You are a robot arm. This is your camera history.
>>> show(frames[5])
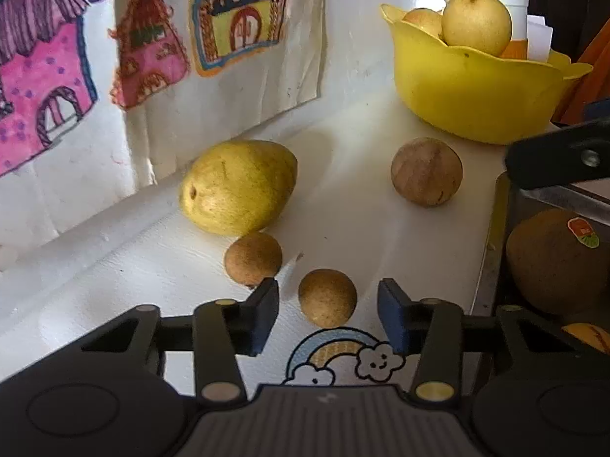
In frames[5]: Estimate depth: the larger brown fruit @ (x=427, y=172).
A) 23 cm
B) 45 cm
A
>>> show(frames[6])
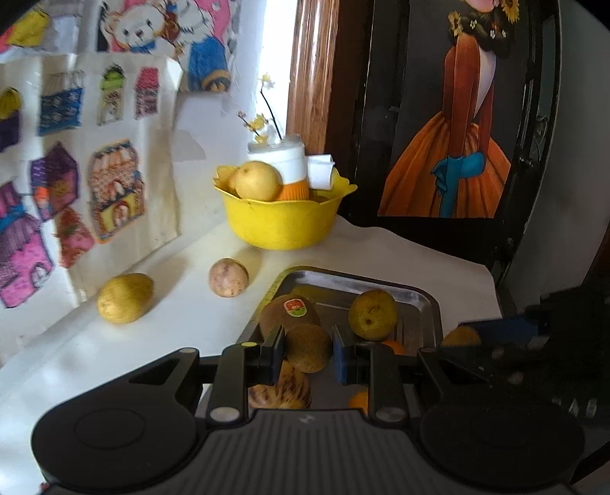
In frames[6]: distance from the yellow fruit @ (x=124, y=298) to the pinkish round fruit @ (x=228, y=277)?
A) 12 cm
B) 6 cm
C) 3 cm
A
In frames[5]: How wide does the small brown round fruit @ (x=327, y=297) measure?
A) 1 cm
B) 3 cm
B
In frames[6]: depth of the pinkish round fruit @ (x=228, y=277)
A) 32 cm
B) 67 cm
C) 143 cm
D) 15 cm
A
